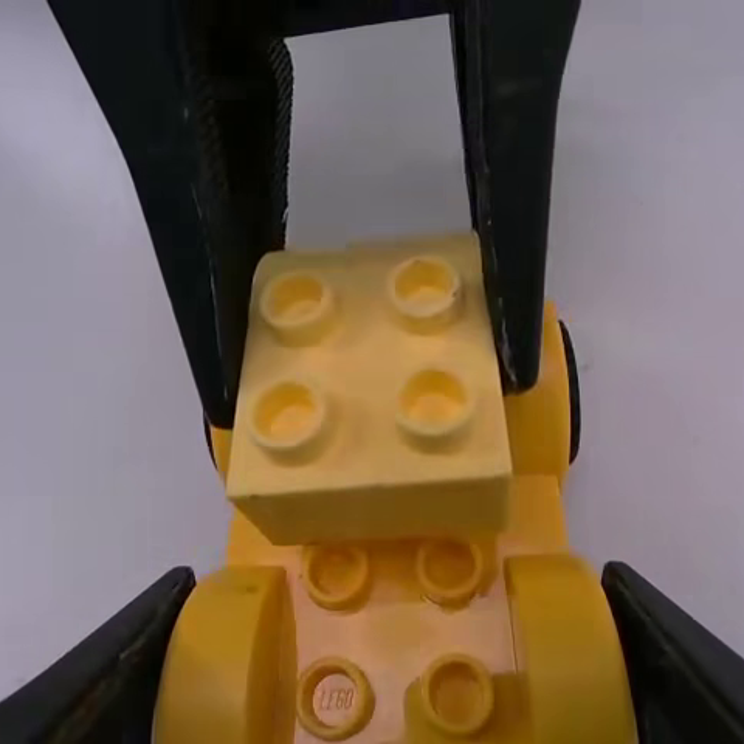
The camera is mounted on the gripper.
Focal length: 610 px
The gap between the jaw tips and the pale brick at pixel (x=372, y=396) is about 1.5 inches.
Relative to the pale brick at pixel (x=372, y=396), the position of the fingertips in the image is lower.
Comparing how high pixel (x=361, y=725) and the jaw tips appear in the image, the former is lower.
